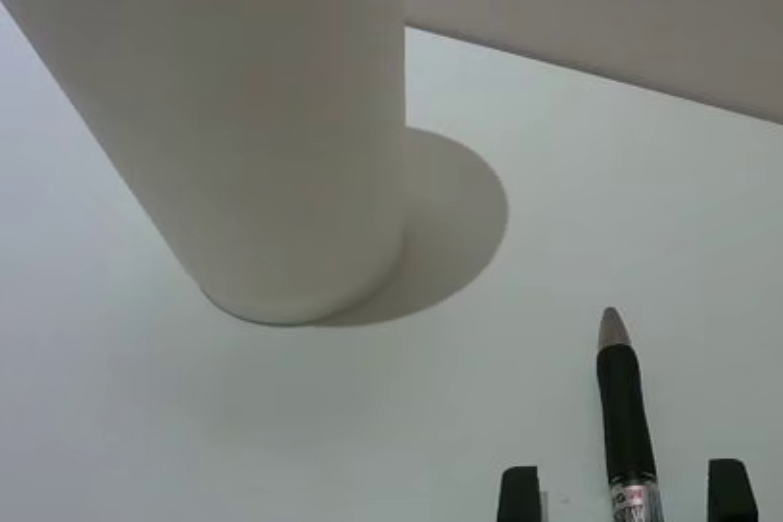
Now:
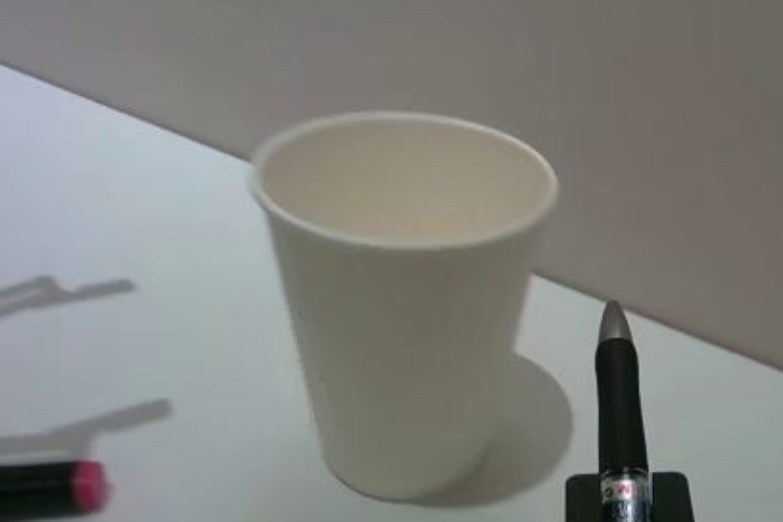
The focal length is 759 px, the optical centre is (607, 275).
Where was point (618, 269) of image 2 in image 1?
[546, 14]
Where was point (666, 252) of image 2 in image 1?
out of view
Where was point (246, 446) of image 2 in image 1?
[96, 282]
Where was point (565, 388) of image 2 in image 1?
[495, 166]
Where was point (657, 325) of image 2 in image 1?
[599, 79]
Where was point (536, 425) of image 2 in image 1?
[463, 213]
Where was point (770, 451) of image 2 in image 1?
[749, 213]
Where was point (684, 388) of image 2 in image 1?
[640, 151]
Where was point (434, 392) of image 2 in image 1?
[299, 179]
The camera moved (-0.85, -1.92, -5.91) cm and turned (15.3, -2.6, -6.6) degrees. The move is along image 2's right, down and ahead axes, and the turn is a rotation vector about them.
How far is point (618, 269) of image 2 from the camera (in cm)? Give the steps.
In image 1: (546, 14)
Lens distortion: small
Corrected for the turn = (546, 14) rotated by (-15.3, 2.6, 6.6) degrees = (600, 223)
Parallax in y = 223 − 269 = -46 px
Pixels from centre = 223 − 275 = -52 px
Depth = (focal length × move down − pixels from centre × move ahead) ÷ parallax = (759 × (-1.92) − (-52) × (-5.91)) ÷ (-46) = (-1457.28 − 307.32) ÷ (-46) = -1764.6 ÷ (-46) = 38.4 cm
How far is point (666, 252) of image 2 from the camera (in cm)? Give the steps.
In image 1: out of view, so can't triangulate
Estimated depth ≈ 35.9 cm
